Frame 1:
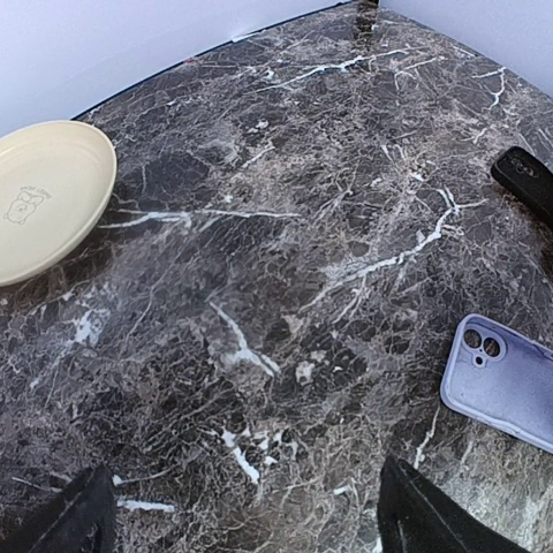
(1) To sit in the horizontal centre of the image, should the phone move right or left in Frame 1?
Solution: left
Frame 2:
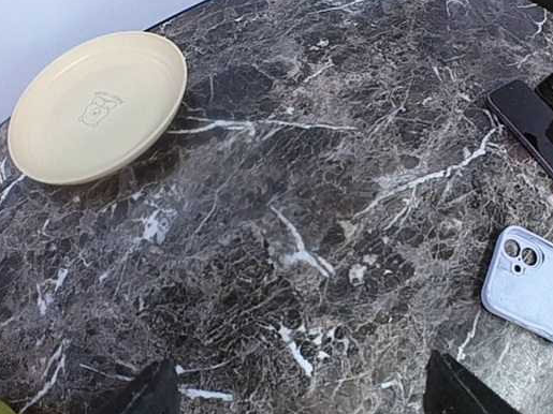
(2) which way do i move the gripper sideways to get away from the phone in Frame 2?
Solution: left
